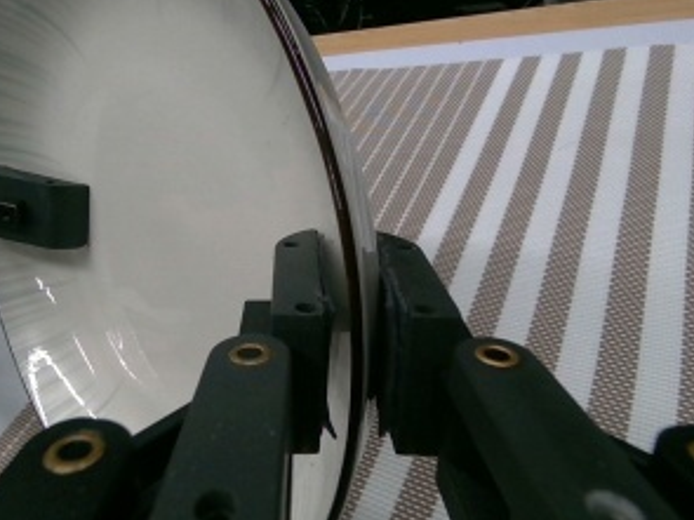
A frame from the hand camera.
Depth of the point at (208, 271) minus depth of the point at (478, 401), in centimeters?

9.2 cm

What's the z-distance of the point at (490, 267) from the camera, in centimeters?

21.6 cm

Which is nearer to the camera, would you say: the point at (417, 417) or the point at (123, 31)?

the point at (417, 417)

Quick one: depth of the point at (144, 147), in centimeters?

15.8 cm

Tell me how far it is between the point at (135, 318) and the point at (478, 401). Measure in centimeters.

14.2 cm

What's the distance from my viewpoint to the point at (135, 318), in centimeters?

17.3 cm

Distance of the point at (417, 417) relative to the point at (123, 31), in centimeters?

13.4 cm

